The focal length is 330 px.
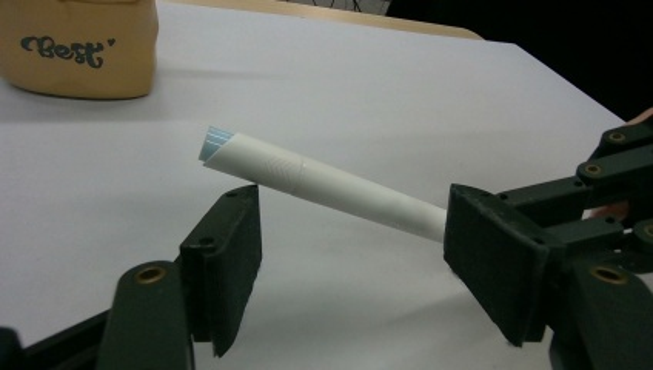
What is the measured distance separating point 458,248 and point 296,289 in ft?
0.266

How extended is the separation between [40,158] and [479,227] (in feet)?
0.621

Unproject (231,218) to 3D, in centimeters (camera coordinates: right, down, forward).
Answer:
(-2.2, 0.8, 7.8)

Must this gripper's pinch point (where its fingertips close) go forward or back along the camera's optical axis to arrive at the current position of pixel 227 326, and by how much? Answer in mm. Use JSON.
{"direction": "back", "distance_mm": 42}

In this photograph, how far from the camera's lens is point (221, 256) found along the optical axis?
66 mm

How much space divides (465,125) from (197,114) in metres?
0.237

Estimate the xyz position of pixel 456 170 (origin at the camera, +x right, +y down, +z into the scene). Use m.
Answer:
(0.102, -0.011, 0.257)

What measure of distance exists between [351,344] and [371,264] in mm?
43

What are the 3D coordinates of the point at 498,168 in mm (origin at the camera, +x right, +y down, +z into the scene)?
(145, -13, 277)

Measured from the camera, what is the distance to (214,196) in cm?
17.2

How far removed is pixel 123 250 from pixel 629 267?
0.186 m

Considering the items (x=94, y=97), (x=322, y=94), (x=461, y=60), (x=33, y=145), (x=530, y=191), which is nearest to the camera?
(x=530, y=191)

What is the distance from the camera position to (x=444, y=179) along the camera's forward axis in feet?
0.800

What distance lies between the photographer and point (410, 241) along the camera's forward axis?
19.2 centimetres

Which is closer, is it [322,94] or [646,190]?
[646,190]

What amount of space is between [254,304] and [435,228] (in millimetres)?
80

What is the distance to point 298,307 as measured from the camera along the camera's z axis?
0.476 feet

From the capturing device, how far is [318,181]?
0.098m

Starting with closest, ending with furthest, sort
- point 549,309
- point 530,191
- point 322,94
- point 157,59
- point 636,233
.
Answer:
1. point 549,309
2. point 636,233
3. point 530,191
4. point 157,59
5. point 322,94

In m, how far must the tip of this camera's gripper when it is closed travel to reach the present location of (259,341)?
0.069

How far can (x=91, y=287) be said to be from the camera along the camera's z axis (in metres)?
0.126

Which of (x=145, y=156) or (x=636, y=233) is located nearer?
(x=636, y=233)

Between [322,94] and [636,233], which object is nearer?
[636,233]

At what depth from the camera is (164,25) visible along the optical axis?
0.274 m

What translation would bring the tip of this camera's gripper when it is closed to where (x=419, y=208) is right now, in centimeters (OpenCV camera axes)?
(2.3, 0.2, 0.5)

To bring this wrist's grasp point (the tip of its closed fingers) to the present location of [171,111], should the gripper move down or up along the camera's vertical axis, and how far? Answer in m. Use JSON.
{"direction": "up", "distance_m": 0.052}

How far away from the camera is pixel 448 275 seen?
0.183 m
